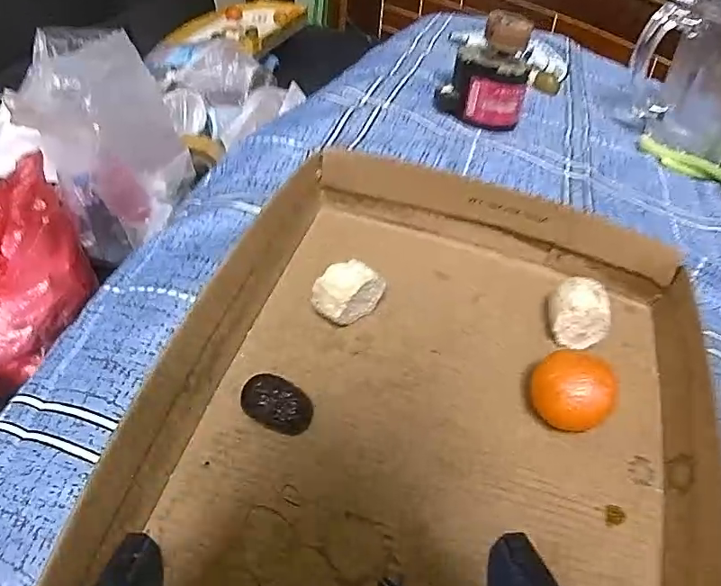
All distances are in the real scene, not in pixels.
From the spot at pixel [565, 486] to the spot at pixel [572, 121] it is 13.8 inches.
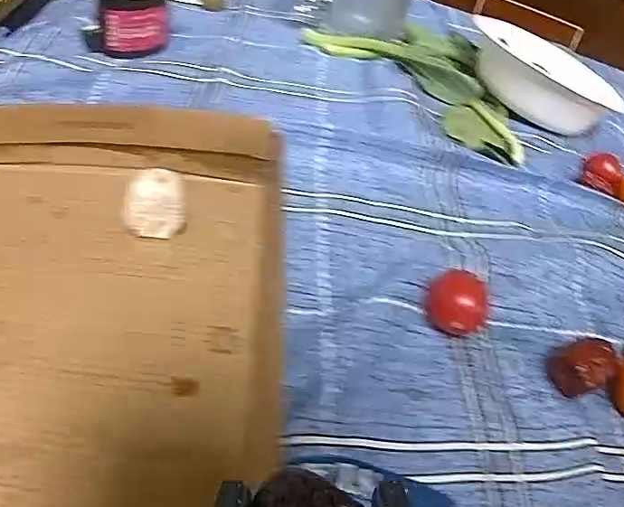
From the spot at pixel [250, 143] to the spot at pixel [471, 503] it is 8.1 inches.
